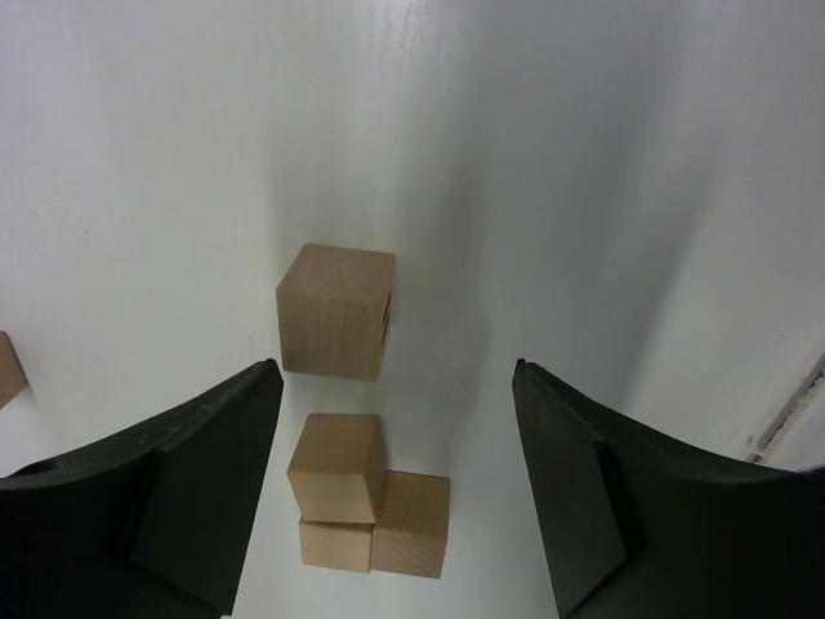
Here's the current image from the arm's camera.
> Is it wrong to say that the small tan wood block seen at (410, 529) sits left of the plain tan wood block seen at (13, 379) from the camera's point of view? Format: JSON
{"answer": "yes"}
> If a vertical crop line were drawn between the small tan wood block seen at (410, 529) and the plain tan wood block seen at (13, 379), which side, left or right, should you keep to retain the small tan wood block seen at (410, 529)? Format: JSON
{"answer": "right"}
